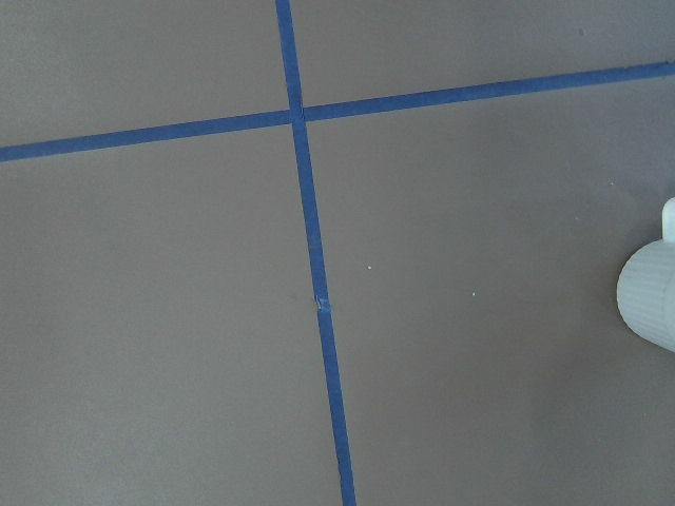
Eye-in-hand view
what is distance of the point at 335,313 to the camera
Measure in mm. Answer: 354 mm
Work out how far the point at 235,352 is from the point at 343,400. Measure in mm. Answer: 85 mm
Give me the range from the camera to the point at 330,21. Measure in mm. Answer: 340 mm
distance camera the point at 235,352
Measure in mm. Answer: 355 mm
